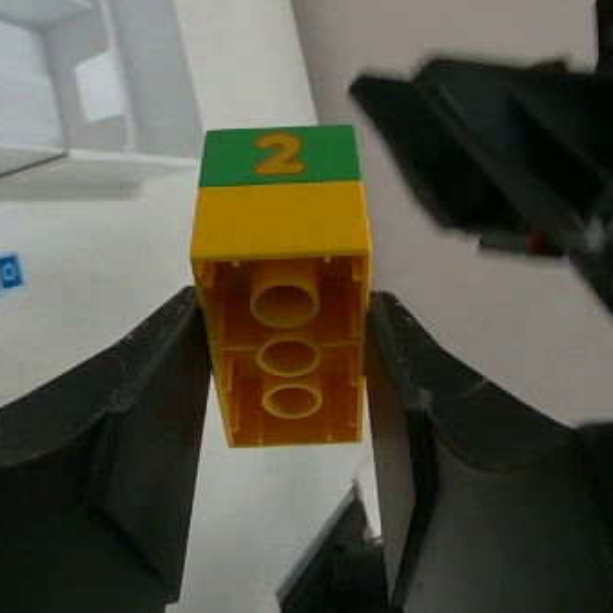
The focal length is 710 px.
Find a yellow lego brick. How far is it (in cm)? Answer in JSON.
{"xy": [280, 252], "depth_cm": 12.1}
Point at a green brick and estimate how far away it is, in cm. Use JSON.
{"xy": [312, 153], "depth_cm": 13.8}
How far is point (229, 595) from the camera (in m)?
0.410
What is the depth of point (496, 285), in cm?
79.2
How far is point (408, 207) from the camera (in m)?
0.818
